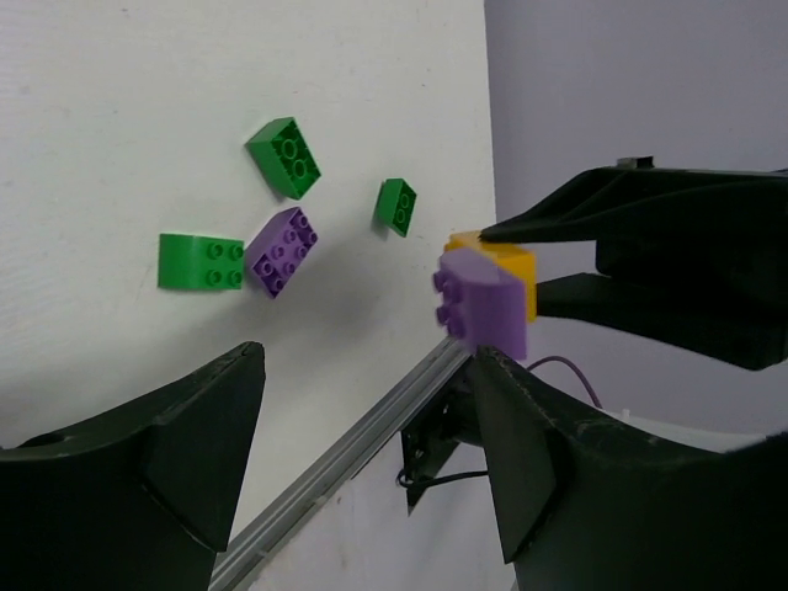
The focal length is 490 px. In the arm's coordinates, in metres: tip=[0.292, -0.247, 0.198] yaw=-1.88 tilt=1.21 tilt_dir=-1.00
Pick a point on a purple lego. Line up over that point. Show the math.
Purple lego: at (485, 302)
Spot straight below the gripper: (68, 318)
Offset right in the image ≈ 0.051 m
Offset up in the image ≈ 0.013 m
Image right, in the arm's axes = (cos(yaw), sin(yaw)) = (cos(-1.88), sin(-1.88)) = (-0.304, -0.953)
Image up, in the arm's axes = (-sin(yaw), cos(yaw)) = (0.953, -0.304)
Move = offset right × image right + offset up × image up = 0.051 × (-0.304, -0.953) + 0.013 × (0.953, -0.304) = (-0.003, -0.053) m
Target = tip + move = (0.292, -0.247) + (-0.003, -0.053) = (0.289, -0.300) m
Length of the move = √((-0.003)² + (-0.053)²) = 0.053 m
Lined up before moving (within 0.02 m)? 0.053 ≥ 0.02, so no
